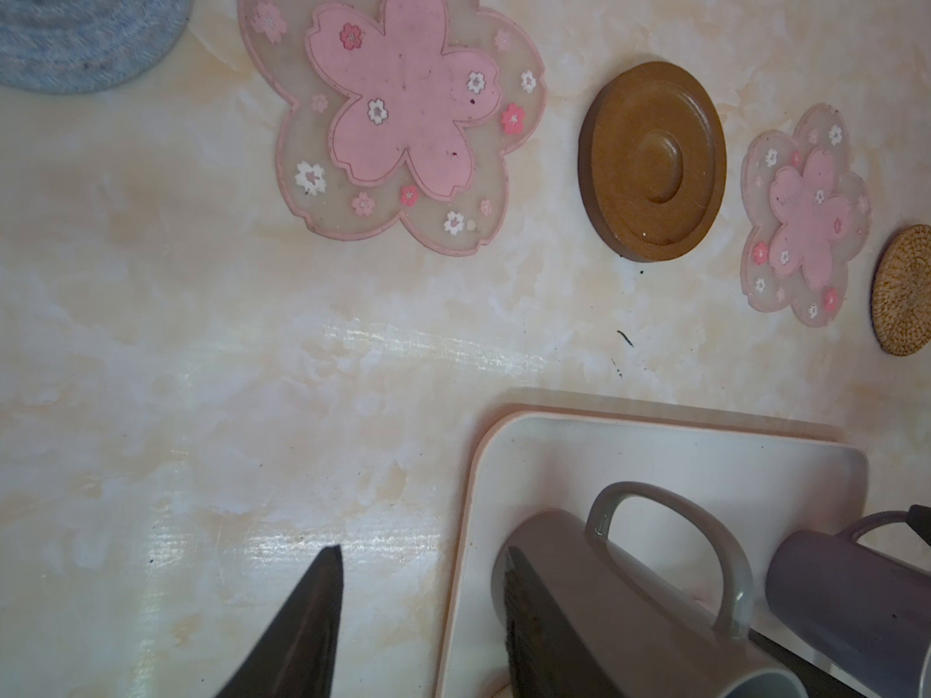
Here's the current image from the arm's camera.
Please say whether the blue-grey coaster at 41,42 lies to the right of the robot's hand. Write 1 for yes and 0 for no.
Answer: 0
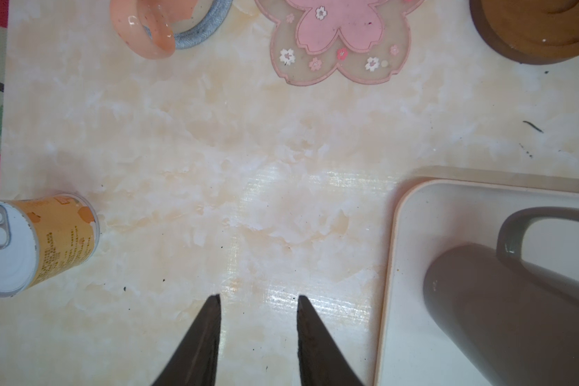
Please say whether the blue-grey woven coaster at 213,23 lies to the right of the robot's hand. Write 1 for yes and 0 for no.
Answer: 0
